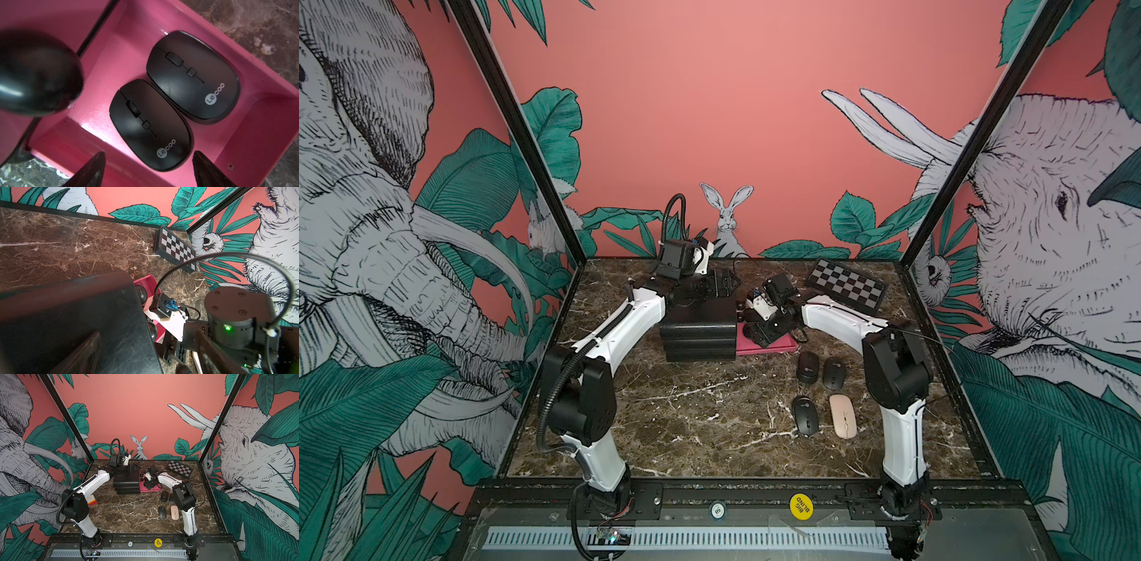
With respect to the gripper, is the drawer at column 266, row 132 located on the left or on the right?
right
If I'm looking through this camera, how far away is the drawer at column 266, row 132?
0.098 meters
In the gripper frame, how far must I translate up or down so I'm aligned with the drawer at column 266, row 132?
0.015 meters up
